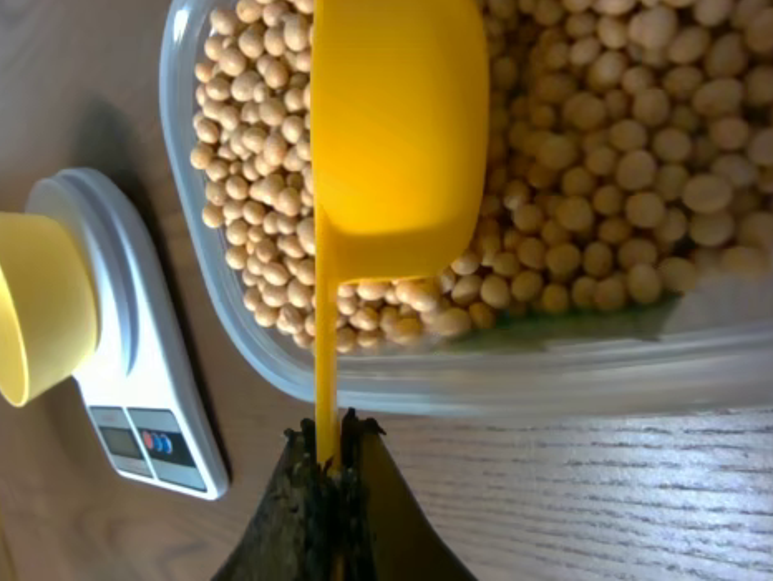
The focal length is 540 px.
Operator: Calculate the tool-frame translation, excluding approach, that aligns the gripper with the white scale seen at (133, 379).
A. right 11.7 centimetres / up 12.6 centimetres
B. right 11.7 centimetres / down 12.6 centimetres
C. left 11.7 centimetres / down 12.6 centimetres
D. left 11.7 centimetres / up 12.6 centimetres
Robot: C
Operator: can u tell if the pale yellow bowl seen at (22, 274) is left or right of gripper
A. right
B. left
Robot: B
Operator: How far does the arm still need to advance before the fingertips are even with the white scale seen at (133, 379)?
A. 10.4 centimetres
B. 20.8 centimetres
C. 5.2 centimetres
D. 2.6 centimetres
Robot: B
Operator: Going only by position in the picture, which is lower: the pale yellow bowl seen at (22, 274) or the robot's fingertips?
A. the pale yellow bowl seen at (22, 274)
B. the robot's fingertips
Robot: B
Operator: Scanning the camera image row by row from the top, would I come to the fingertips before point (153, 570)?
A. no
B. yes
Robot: B
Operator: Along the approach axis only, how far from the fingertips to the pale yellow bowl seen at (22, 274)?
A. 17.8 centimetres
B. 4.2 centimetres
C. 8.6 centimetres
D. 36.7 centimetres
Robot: A
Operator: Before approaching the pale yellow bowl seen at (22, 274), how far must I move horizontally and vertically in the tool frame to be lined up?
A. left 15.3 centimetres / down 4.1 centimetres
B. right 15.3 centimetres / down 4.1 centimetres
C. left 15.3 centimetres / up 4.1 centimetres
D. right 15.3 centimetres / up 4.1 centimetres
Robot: A
